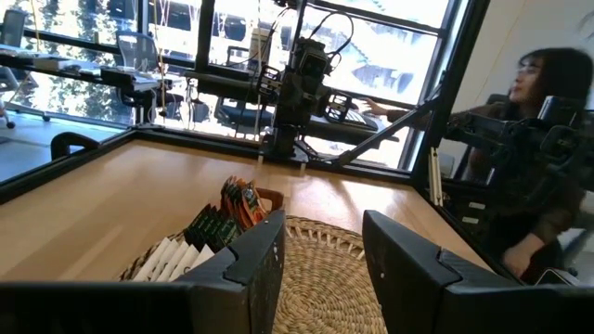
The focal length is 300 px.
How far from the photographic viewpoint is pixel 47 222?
1.138 feet

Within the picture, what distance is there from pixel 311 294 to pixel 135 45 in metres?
2.082

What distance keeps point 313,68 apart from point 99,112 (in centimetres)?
259.1

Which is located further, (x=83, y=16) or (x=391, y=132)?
(x=83, y=16)

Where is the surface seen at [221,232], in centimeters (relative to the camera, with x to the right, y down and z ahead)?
(-7.6, 6.0, 29.2)

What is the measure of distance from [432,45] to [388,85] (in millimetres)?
412

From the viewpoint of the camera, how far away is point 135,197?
17.22 inches

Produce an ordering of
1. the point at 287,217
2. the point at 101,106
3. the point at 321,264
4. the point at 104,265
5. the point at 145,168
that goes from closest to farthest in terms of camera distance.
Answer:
1. the point at 104,265
2. the point at 321,264
3. the point at 287,217
4. the point at 145,168
5. the point at 101,106

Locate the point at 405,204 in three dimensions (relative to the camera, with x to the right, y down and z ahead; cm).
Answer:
(21.9, 6.9, 62.3)

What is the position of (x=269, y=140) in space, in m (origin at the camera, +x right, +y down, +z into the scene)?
(-0.074, -0.076, 0.744)

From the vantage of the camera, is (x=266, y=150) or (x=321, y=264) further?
(x=266, y=150)

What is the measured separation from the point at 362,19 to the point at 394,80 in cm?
49.9

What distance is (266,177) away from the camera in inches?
23.98

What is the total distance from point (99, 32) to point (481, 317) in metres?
2.806

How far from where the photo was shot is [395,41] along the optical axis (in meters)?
2.180

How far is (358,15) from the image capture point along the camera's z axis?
2.114 m

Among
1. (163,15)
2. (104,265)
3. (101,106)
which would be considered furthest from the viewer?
(101,106)

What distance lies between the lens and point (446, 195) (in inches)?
30.29

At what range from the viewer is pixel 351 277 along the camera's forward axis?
0.362m

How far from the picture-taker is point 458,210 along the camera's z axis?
78.2 centimetres

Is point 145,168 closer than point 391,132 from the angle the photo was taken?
Yes

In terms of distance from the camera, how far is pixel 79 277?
28.2 centimetres

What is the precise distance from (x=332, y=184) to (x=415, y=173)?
0.798ft
